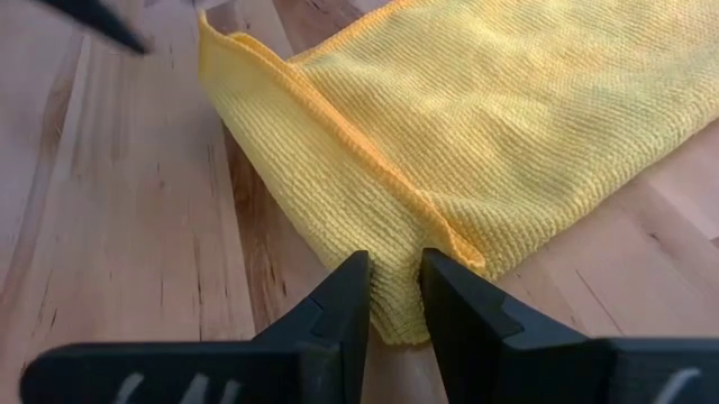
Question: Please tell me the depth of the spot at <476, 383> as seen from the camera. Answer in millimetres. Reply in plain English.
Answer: The range from the camera to the spot at <476, 383> is 68 millimetres.

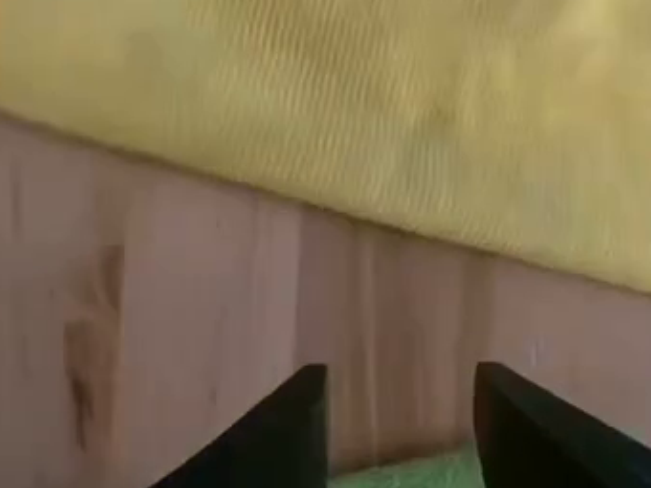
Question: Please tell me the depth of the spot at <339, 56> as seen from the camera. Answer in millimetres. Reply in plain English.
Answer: The range from the camera to the spot at <339, 56> is 173 millimetres.

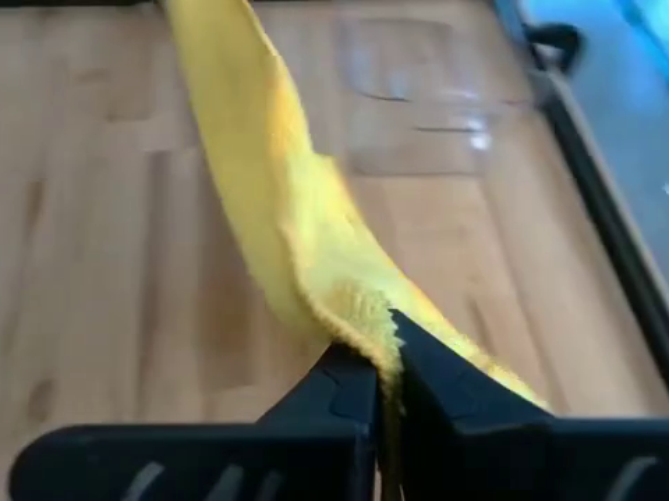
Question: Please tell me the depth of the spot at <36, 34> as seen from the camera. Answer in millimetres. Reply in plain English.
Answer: The range from the camera to the spot at <36, 34> is 496 millimetres.

